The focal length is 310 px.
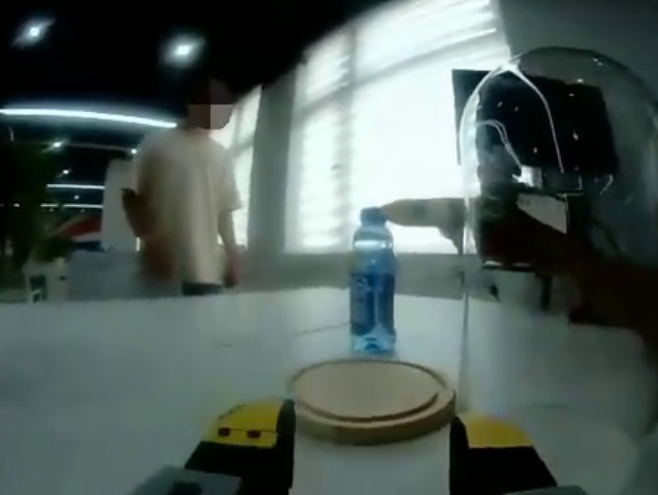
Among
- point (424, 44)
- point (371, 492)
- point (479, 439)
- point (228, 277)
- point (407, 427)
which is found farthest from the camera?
point (424, 44)

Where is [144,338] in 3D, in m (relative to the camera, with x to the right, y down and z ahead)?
(-0.348, 0.155, 0.490)

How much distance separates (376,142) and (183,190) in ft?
4.098

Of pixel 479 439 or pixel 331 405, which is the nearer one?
pixel 479 439

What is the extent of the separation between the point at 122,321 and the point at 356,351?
0.554 m

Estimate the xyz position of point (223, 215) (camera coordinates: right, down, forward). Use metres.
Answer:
(-0.434, -0.133, 1.224)

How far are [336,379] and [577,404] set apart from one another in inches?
9.90

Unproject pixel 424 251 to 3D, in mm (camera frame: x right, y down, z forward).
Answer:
(497, 15, 1582)

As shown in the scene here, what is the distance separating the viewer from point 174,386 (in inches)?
11.64

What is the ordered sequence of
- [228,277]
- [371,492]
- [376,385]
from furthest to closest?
[228,277] > [376,385] > [371,492]

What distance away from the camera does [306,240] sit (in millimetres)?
2359

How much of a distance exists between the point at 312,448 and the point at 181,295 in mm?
1067

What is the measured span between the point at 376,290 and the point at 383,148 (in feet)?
5.204

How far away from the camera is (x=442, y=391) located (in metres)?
0.263

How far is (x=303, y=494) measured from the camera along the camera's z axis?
0.143 metres

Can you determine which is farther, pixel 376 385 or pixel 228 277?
pixel 228 277

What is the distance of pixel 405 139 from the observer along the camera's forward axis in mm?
1721

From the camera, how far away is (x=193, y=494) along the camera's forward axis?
52mm

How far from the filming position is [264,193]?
292.6cm

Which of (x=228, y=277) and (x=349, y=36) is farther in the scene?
(x=349, y=36)

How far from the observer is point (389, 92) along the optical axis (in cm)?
182.9

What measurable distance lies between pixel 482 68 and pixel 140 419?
6.065ft

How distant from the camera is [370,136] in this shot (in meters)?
1.935
